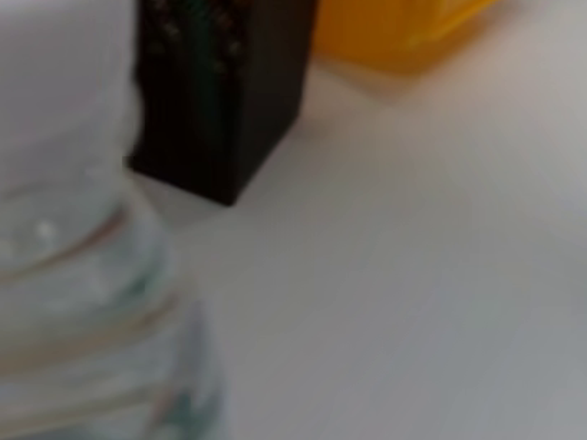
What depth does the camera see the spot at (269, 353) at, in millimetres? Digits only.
269
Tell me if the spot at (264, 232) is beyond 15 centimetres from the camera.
yes
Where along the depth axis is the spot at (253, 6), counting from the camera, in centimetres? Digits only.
26.1
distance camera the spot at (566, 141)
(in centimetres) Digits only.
37.9
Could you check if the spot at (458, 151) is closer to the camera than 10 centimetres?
no
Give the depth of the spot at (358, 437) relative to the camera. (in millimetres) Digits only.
251
